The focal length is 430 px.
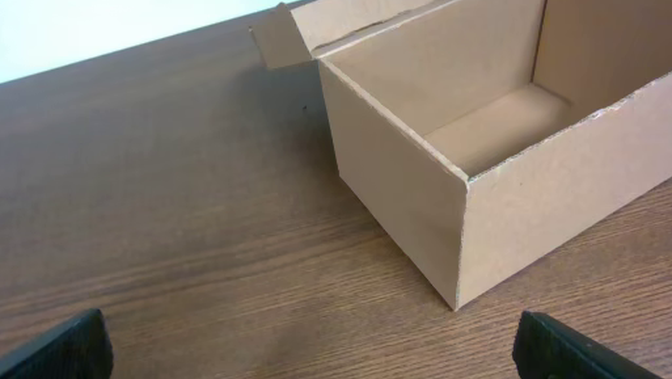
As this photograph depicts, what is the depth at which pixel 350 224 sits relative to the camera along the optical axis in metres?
0.296

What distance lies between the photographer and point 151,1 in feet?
1.735

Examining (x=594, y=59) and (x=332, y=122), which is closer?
(x=332, y=122)

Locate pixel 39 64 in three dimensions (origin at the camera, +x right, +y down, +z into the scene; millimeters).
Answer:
(-400, -168, 546)

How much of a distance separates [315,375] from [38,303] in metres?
0.206

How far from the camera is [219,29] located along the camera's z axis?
21.83 inches

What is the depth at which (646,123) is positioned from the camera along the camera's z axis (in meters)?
0.216

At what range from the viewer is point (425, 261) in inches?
9.81

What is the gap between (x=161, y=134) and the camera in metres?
0.405

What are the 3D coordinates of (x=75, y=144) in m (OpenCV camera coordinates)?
(-0.266, -0.045, 0.418)

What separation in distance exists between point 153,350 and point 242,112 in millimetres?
235

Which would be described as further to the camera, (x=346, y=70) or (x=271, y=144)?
(x=271, y=144)

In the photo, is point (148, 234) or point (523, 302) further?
point (148, 234)

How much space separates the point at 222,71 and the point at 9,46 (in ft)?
0.989

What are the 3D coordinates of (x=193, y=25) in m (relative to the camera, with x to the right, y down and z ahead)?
(-0.195, -0.224, 0.563)

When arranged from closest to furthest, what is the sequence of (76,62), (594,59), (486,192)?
(486,192) → (594,59) → (76,62)

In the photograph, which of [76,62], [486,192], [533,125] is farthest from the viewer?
[76,62]

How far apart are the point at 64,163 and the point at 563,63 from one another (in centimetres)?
45.1

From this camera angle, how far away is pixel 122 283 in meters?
0.289

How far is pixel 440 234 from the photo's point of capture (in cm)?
21.2

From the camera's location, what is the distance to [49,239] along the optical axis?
1.081 feet

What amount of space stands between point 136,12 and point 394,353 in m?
0.526

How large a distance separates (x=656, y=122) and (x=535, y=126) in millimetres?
117
